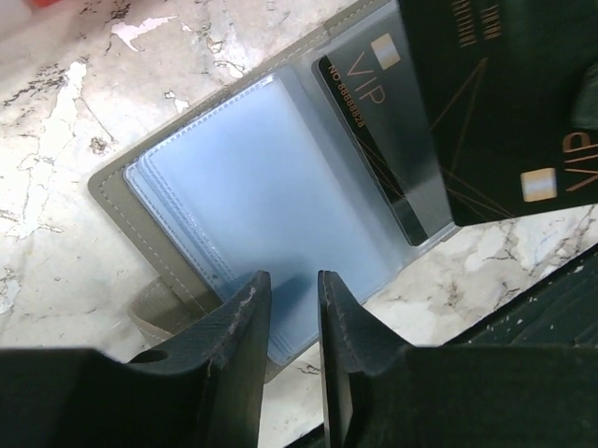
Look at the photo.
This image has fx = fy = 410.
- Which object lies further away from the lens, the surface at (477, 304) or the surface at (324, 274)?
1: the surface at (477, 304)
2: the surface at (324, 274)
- 1: the surface at (477, 304)
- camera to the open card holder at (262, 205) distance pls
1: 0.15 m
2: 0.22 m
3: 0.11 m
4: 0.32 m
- 1: 0.15 m
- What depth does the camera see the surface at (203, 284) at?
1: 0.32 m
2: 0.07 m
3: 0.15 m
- 3: 0.15 m
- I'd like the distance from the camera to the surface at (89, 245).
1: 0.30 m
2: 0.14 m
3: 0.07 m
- 2: 0.14 m
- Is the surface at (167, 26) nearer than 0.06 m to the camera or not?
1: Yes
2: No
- 2: No
